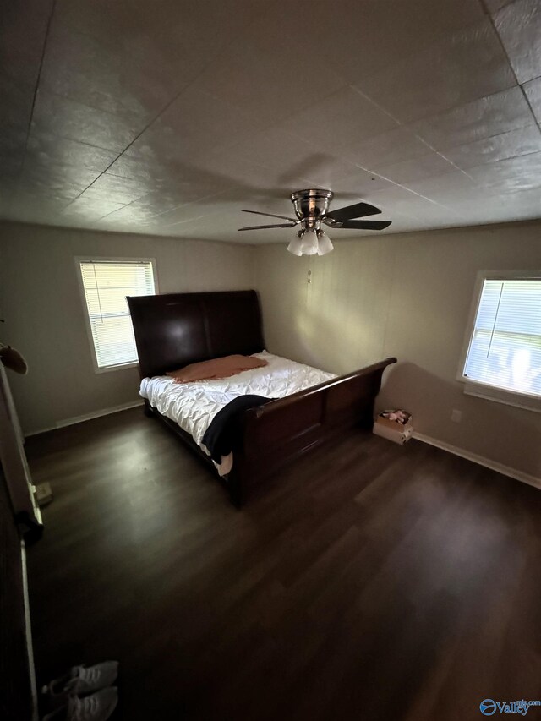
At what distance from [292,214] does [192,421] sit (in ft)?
6.58

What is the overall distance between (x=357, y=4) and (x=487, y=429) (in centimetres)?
330

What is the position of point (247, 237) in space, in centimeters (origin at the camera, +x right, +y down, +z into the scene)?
(-31, -163, 367)

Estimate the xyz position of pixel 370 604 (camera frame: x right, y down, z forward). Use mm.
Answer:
(588, 1434, 1629)

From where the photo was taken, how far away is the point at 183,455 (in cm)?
291

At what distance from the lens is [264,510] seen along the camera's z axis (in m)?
2.25

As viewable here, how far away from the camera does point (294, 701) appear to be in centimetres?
125

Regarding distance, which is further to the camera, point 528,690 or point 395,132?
point 528,690

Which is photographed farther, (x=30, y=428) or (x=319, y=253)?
(x=30, y=428)

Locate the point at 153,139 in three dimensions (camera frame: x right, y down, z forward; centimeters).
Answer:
(-45, -85, 107)

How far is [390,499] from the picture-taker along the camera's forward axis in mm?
2391

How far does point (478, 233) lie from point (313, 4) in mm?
2823

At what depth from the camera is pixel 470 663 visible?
4.58ft

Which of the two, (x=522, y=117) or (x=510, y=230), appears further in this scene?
(x=510, y=230)

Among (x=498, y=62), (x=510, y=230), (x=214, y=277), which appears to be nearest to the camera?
(x=498, y=62)

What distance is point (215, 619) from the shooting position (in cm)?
154

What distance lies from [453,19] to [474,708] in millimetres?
2427

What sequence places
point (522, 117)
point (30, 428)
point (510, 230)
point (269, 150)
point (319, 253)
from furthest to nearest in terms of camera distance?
point (30, 428)
point (510, 230)
point (319, 253)
point (269, 150)
point (522, 117)

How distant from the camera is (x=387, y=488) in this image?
2.50 m

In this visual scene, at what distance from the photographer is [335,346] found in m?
3.91

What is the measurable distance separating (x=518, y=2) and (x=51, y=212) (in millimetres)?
2984

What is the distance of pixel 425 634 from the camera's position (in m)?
1.50

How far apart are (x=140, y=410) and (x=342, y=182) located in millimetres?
3589
